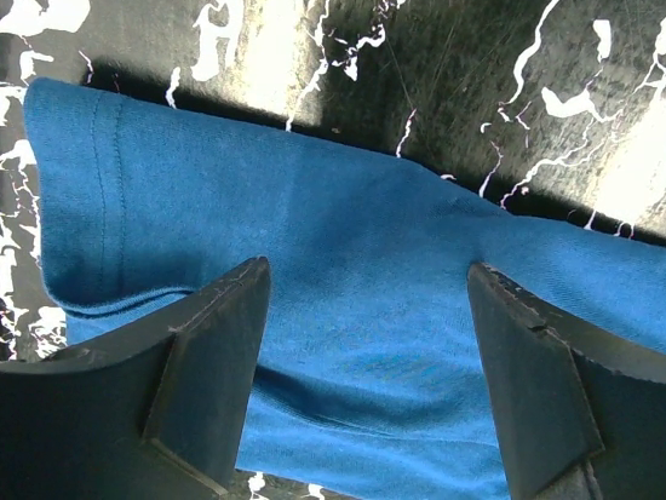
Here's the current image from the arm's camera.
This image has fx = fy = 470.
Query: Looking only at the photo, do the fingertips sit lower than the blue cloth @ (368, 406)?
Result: no
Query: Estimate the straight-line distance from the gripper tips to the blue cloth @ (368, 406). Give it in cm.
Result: 7.3
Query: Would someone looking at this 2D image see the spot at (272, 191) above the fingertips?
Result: yes
